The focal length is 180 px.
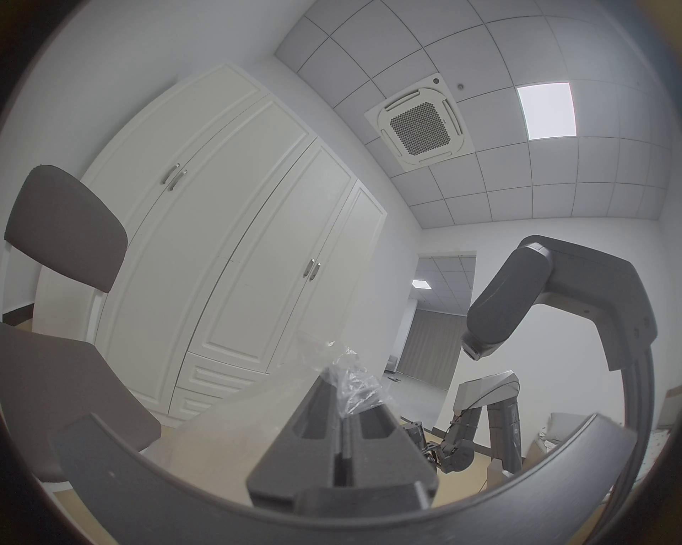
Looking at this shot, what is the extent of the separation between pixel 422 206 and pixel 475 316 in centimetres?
299.1

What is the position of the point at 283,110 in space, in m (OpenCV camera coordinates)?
(-0.325, -0.943, 0.822)

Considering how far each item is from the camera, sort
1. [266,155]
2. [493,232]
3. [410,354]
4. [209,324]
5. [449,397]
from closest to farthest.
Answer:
[209,324] < [266,155] < [449,397] < [493,232] < [410,354]

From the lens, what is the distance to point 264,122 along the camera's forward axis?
761 mm

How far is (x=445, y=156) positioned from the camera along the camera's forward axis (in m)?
1.686

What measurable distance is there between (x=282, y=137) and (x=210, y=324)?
3.317 ft

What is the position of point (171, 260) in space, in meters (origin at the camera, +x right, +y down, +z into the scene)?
(-0.667, -0.049, 0.568)

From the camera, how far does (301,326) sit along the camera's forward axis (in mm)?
973

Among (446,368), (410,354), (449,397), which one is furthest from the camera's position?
(410,354)

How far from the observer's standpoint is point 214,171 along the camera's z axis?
648 millimetres

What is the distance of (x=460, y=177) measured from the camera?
1851 mm

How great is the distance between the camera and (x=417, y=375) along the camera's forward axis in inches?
213.14

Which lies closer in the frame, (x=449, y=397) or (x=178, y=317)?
(x=178, y=317)

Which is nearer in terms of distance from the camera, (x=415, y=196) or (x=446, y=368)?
(x=415, y=196)

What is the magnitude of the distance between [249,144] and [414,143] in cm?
181.6

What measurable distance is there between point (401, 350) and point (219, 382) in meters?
5.990

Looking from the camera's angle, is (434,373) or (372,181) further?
(434,373)

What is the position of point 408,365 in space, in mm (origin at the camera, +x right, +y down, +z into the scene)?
(2365, 3173, 5712)

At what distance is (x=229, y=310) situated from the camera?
2.397 feet

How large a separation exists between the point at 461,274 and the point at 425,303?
2701 mm

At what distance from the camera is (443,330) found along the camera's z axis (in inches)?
225.95

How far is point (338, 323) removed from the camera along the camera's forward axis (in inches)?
45.04

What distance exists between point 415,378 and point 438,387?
85.6 cm
